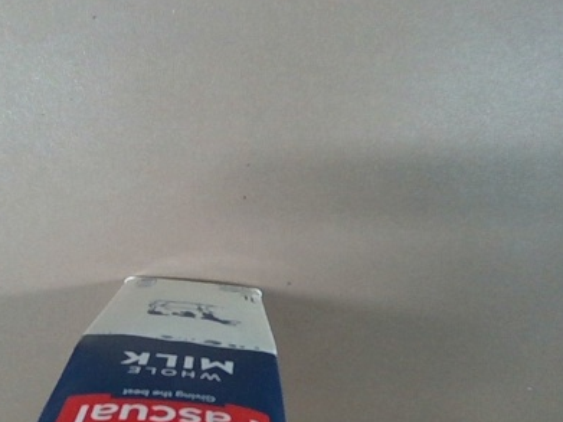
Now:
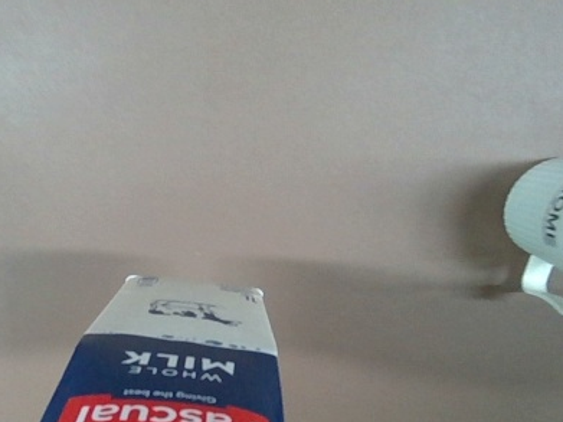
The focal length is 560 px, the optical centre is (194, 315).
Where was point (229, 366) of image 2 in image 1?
moved
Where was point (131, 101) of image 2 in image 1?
[455, 191]
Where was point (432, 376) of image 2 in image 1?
out of view
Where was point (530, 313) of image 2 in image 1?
out of view
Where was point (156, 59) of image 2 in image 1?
[499, 130]
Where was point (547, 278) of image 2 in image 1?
out of view
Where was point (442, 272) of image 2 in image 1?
out of view
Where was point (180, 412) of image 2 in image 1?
moved
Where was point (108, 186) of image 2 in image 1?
[408, 311]
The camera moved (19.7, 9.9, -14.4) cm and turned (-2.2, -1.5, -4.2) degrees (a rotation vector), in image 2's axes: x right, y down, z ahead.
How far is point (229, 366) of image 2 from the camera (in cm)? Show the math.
Match in image 1: it moved, so can't triangulate
Depth ≈ 16.8 cm
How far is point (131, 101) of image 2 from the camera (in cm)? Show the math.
Match in image 1: (455, 191)
Lens distortion: small
With the camera's turn undone = (455, 191) rotated by (2.2, 1.5, 4.2) degrees = (485, 187)
Disparity in x = 485 - 131 = 354 px
Pixels from centre = 485 - 194 = 291 px
Depth = (focal length * move right - pixels from centre * move ahead) / disparity = (560 * 19.7 - 291 * (-14.4)) / 354 = (11032 - (-4190.4)) / 354 = 15222.4 / 354 = 43.0 cm
